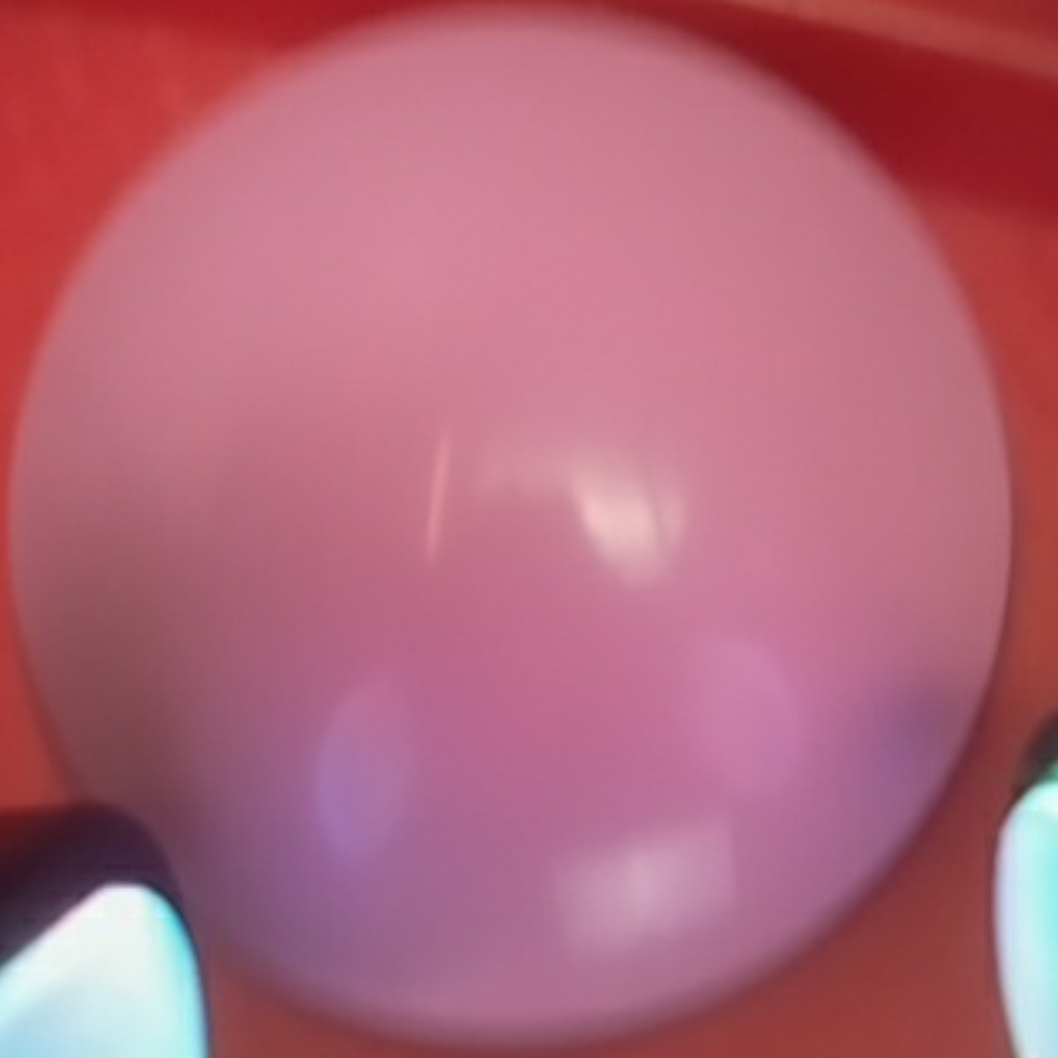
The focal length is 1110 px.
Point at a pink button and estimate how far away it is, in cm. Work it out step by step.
Position in the image: (502, 498)
Edges: (200, 124), (836, 918)
Apparent span = sqrt((836 - 200)^2 + (918 - 124)^2) = 1017 px
Actual span ≈ 6.9 cm
Distance from the camera = focal length * actual span / apparent span = 1110 * 6.9 / 1017 = 7.5 cm
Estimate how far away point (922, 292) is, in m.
0.076
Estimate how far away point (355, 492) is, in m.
0.073
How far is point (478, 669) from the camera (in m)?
0.072
